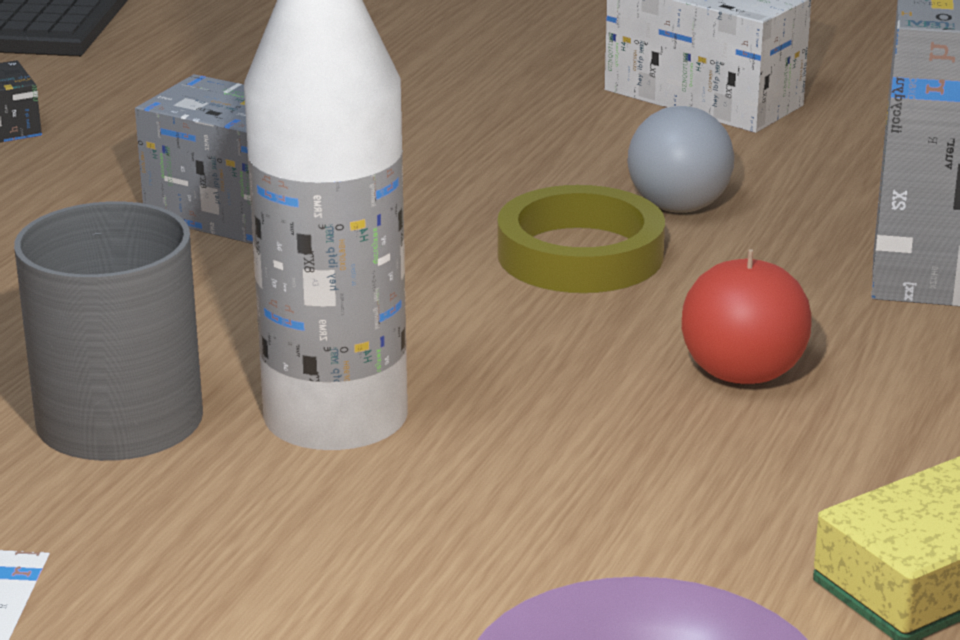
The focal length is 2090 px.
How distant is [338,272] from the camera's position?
1022 mm

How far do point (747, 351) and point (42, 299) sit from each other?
362mm

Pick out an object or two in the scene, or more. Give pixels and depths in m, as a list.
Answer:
- mug (110, 329): 1.026 m

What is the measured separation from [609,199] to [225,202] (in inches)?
9.26

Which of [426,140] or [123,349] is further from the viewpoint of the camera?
[426,140]

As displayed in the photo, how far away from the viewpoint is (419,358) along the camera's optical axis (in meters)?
1.154

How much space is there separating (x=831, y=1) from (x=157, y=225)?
764mm

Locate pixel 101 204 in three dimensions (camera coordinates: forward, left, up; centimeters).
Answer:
(108.5, 19.6, 6.0)

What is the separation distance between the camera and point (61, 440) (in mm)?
1063

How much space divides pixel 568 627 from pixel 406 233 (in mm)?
432

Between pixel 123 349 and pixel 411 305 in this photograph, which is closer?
pixel 123 349

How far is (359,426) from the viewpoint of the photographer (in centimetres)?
106.6

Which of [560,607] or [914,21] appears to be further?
[914,21]

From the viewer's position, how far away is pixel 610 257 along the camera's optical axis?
1.214 metres

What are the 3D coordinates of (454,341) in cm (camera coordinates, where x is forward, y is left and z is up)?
(117.1, 1.4, -1.2)

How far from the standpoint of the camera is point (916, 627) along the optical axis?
92.1 centimetres

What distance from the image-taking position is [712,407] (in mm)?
1106

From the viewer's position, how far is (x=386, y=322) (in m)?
1.050
